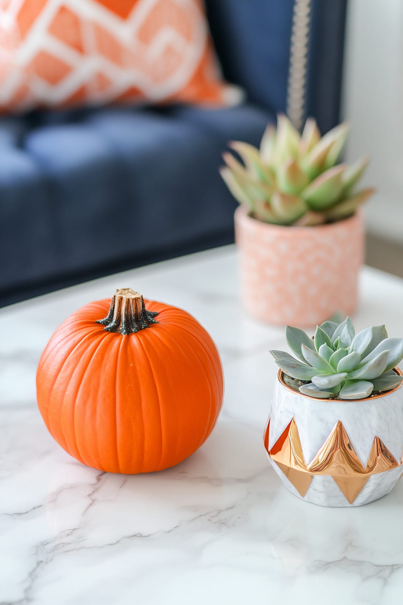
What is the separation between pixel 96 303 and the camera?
2.02 feet

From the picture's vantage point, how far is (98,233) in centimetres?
147

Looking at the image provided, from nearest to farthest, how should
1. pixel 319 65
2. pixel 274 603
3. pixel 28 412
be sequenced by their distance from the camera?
pixel 274 603 → pixel 28 412 → pixel 319 65

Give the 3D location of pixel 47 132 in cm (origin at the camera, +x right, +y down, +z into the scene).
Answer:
(-37, -41, 157)

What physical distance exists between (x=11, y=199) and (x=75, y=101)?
50cm

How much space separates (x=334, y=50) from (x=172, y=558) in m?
1.55

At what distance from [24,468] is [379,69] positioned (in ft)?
7.20

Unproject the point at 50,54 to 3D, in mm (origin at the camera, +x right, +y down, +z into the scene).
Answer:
(-376, -615, 1622)

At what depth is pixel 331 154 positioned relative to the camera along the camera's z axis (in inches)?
33.6

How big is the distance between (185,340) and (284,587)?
0.21m

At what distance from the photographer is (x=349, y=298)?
0.89 m

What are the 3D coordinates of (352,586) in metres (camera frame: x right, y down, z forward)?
(0.11, 0.20, 0.46)

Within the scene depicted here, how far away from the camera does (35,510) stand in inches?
21.3

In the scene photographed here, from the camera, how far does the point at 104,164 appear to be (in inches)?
57.4

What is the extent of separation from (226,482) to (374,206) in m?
2.16

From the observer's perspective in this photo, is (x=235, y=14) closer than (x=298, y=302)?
No

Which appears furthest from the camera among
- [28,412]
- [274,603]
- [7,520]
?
[28,412]

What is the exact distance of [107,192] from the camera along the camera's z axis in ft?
4.79

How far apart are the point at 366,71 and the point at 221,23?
75 cm

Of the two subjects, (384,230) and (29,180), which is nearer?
(29,180)

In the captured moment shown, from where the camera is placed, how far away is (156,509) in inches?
21.3

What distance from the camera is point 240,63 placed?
192 centimetres

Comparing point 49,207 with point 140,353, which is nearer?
point 140,353
